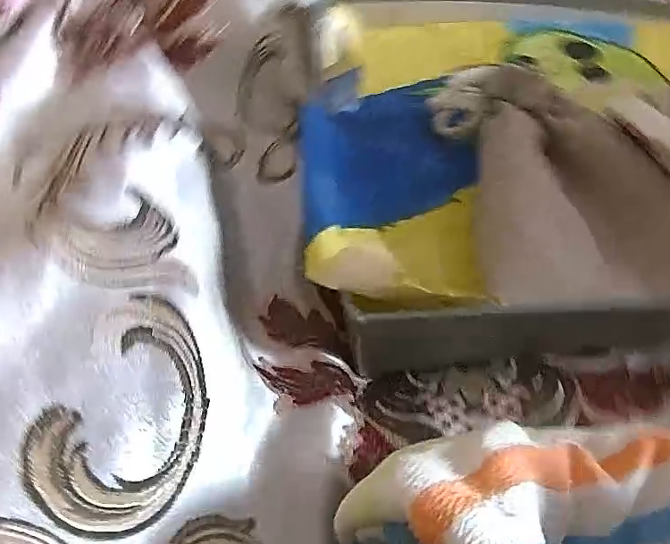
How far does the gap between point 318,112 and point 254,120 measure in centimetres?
8.7

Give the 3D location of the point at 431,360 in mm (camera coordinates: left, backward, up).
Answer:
(-33, -224, -30)

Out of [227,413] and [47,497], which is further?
[227,413]

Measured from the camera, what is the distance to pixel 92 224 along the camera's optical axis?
0.685ft

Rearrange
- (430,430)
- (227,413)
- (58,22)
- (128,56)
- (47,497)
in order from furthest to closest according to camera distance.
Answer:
(58,22) > (128,56) > (430,430) > (227,413) > (47,497)

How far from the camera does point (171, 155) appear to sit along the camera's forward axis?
10.21 inches

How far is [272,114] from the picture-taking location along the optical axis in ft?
1.164

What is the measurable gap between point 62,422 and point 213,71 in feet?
0.834

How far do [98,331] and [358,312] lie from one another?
3.21 inches

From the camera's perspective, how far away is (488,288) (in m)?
0.224

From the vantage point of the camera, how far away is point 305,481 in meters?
0.179

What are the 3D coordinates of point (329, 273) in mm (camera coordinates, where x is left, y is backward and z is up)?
(2, -212, -1)

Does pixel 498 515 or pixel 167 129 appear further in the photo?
pixel 167 129

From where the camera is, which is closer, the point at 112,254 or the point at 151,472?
the point at 151,472

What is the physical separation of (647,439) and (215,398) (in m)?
0.121

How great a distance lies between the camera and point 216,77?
14.33 inches

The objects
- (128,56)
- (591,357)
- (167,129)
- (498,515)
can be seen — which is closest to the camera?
(498,515)

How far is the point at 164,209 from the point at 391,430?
110 millimetres

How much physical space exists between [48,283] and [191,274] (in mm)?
50

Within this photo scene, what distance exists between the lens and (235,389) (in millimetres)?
195

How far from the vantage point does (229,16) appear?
372 millimetres

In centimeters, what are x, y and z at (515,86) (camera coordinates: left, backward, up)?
(-7.7, -29.0, 8.7)

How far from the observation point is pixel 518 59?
37.5 centimetres
